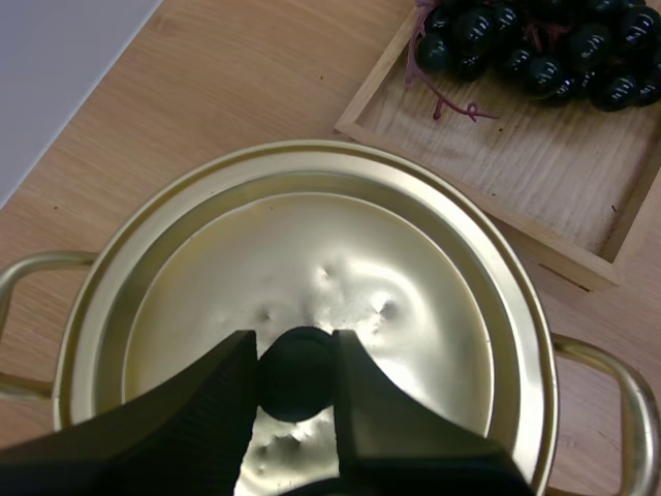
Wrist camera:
Query: Nearer to camera: the spot at pixel (375, 159), or the spot at pixel (35, 33)?
Result: The spot at pixel (375, 159).
Query: Work out which of the spot at pixel (28, 200) and the spot at pixel (324, 278) is closer to the camera.
Result: The spot at pixel (324, 278).
Query: Quick one: depth of the spot at pixel (574, 239)? [centimetres] A rough figure will do.
Result: 21 cm.
Query: Tell me the distance from the viewpoint to the spot at pixel (164, 125). [centimetres] A rough figure will do.
Result: 24 cm.
Query: What is the true 3D distance from the spot at pixel (631, 209) to the spot at pixel (574, 239)? [centimetres] A rough figure will do.
Result: 3 cm.
Query: Need depth of the spot at pixel (631, 209) from the camera. [centimetres] A rough figure will do.
Result: 20 cm.
